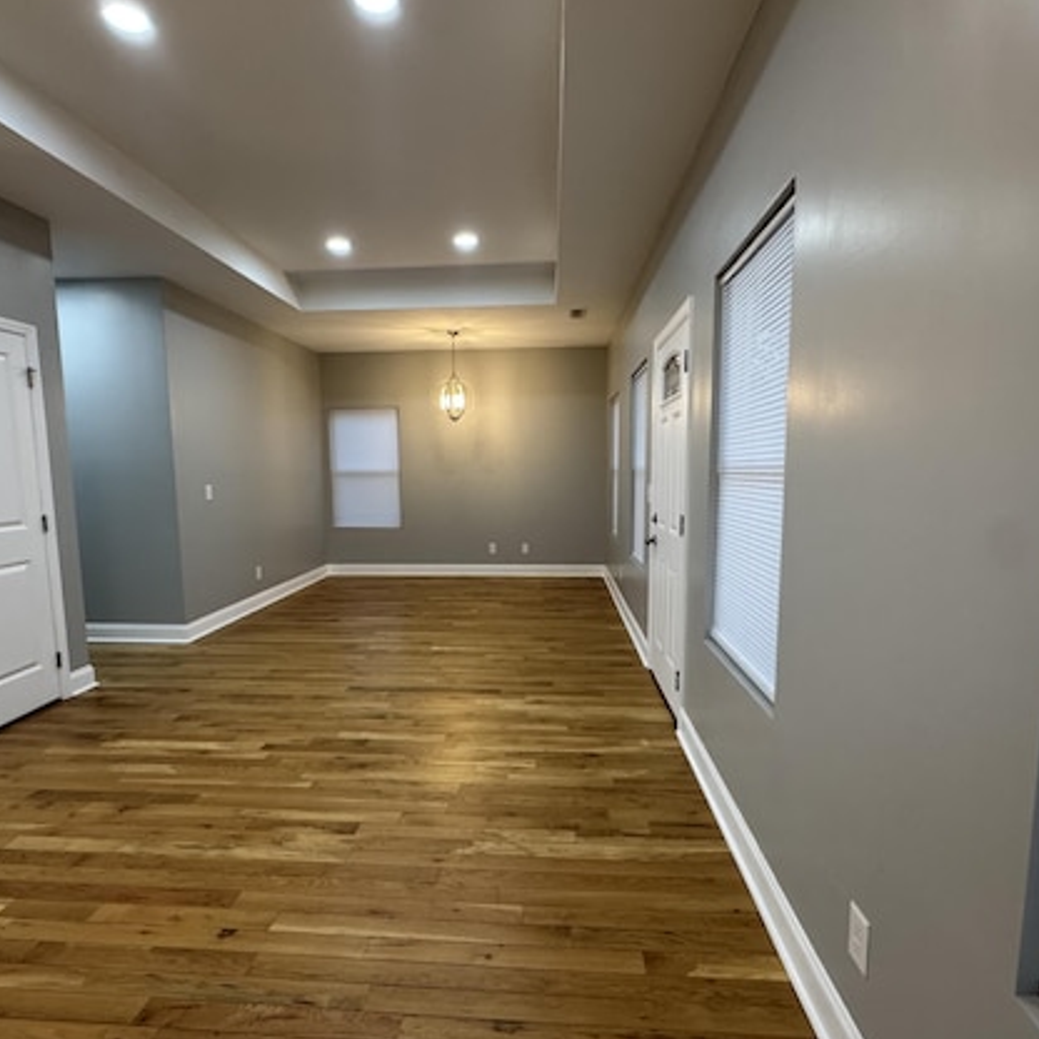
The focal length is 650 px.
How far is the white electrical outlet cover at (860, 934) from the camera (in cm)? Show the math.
Edge pixels: (859, 906), (859, 973)
Actual size: about 14.3 cm
Apparent size = 973 - 906 = 67 px
Depth = focal length * actual size / apparent size = 650 * 14.3 / 67 = 138.7 cm
